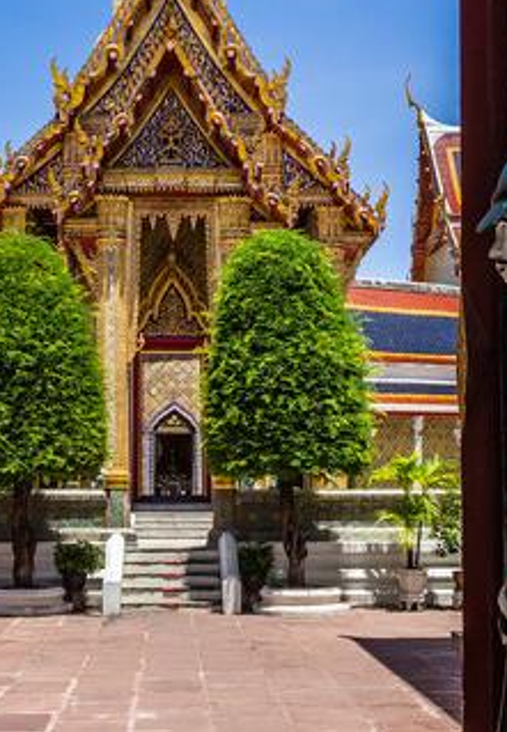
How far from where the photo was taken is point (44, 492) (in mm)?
16083

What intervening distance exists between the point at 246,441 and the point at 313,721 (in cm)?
691

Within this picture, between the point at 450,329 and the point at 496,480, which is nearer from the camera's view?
the point at 496,480

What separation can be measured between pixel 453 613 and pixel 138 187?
24.7 feet

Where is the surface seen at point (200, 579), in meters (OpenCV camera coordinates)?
(-0.70, 2.75, 15.07)

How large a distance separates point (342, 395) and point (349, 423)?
0.36 metres

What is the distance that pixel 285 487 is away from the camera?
48.8ft

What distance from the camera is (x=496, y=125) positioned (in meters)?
3.09

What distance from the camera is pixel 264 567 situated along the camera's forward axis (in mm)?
14244

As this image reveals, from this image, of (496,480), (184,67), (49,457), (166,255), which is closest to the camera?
(496,480)

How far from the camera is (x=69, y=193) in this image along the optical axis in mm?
17058

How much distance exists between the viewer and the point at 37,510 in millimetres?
15932

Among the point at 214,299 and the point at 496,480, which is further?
the point at 214,299

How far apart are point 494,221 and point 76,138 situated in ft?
50.3

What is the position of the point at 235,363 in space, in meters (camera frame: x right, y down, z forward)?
(-0.24, -0.04, 14.53)

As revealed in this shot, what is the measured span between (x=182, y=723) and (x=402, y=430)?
445 inches

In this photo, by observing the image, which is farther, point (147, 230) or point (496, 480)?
point (147, 230)

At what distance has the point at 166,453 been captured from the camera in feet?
85.7

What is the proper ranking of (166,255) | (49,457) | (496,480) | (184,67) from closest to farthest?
(496,480) < (49,457) < (184,67) < (166,255)

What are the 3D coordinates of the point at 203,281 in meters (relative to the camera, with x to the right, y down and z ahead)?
(-0.92, -1.56, 20.83)

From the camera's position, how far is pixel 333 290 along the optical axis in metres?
15.2

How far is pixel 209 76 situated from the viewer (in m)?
17.6

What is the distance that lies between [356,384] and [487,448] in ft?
39.1
